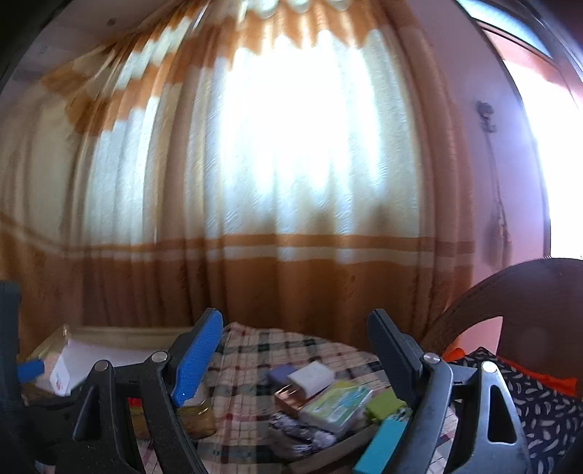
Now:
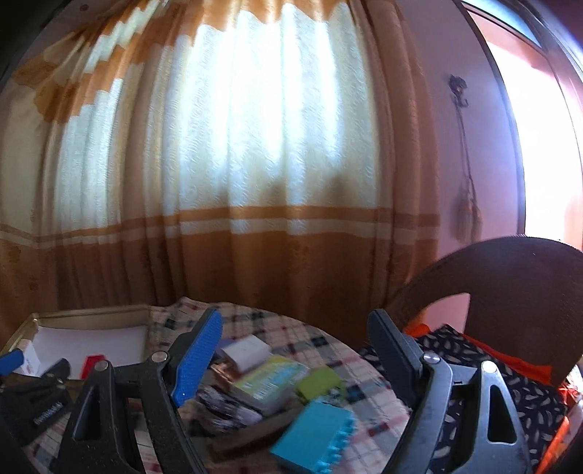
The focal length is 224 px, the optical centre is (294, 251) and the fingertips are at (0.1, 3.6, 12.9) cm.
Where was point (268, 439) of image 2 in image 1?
[351, 457]
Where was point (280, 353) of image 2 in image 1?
[340, 377]
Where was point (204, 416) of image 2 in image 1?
[277, 441]
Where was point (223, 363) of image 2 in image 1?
[286, 389]
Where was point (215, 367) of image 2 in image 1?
[277, 393]
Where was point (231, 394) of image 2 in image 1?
[300, 419]
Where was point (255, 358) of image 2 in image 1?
[320, 383]
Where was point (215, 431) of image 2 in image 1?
[291, 456]
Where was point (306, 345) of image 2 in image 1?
[363, 370]
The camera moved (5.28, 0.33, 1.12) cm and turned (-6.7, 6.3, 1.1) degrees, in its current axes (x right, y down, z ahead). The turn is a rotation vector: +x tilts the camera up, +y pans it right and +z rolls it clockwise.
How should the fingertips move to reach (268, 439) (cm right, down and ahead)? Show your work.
Match in image 1: (351, 457)
Lens distortion: too large to triangulate
Estimated depth ≈ 13.5 cm
Right of the camera ≈ -2.1 cm
Down from the camera ≈ 15.5 cm
Offset = (right, down, depth) − fingertips = (-2.1, 15.5, 13.5) − (0.1, 3.6, 12.9) = (-2.2, 11.9, 0.6) cm
If I closed now, would that point be between the fingertips? no
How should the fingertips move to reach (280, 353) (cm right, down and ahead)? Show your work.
Match in image 1: (340, 377)
Lens distortion: too large to triangulate
Estimated depth ≈ 27.9 cm
Right of the camera ≈ -1.9 cm
Down from the camera ≈ 13.6 cm
Offset = (right, down, depth) − fingertips = (-1.9, 13.6, 27.9) − (0.1, 3.6, 12.9) = (-2.0, 10.0, 15.0) cm
If I closed now, would that point be between the fingertips? no
